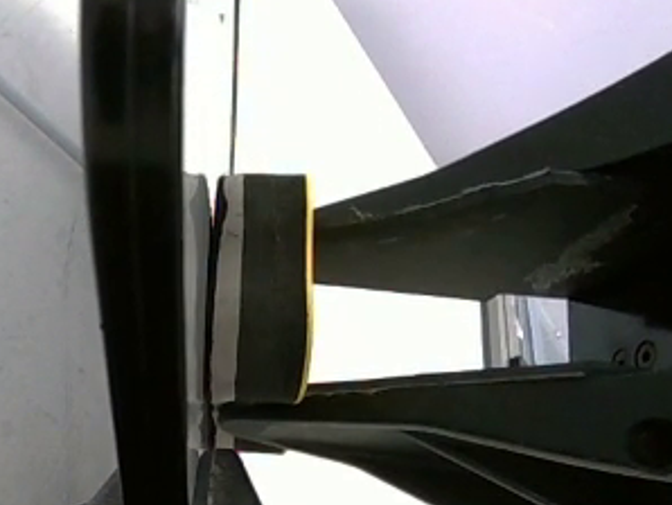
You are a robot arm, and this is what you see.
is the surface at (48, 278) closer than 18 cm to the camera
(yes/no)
No.
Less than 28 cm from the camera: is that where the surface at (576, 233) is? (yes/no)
Yes.
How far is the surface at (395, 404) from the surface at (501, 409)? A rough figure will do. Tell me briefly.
Roughly 2 cm in a straight line.
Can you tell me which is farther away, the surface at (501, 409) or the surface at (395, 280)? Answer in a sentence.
I think the surface at (395, 280).
